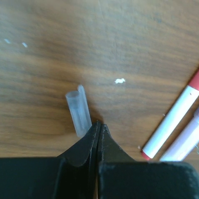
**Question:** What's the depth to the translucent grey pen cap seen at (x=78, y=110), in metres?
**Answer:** 0.132

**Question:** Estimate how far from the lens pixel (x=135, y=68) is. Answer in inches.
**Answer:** 5.2

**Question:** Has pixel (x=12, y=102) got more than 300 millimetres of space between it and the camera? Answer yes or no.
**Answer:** no

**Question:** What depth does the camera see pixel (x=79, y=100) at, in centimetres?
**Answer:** 12.9

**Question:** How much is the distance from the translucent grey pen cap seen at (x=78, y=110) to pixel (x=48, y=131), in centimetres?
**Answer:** 3.4

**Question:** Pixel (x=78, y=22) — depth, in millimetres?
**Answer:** 107

